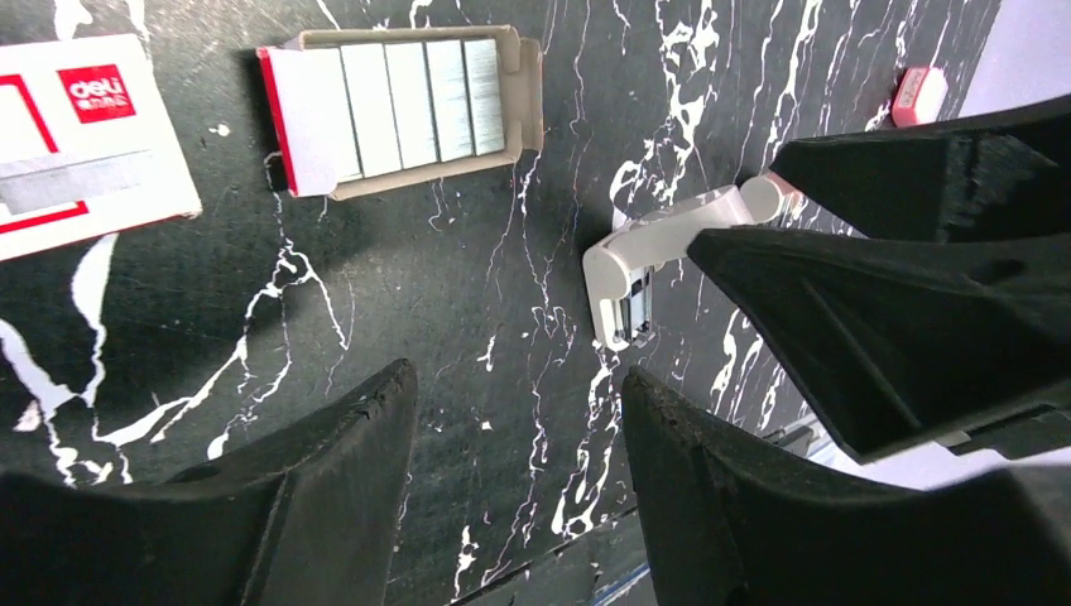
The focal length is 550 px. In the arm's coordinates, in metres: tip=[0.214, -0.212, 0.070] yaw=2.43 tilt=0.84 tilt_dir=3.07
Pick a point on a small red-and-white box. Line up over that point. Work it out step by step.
Small red-and-white box: pixel (95, 173)
Going straight down, the gripper lands at: (405, 307)
Gap right in the picture ≈ -0.076 m
Gap up in the picture ≈ 0.057 m
Picture right, in the arm's axes = (cos(yaw), sin(yaw)) = (cos(2.43), sin(2.43)) = (-0.757, 0.653)
Picture up, in the arm's axes = (-sin(yaw), cos(yaw)) = (-0.653, -0.757)
Move = gap right × picture right + gap up × picture up = -0.076 × (-0.757, 0.653) + 0.057 × (-0.653, -0.757) = (0.020, -0.093) m
Target = tip + move = (0.214, -0.212) + (0.020, -0.093) = (0.234, -0.305) m
Length of the move = √(0.020² + (-0.093)²) = 0.095 m
Already lined up (within 0.02 m)? 0.095 ≥ 0.02, so no
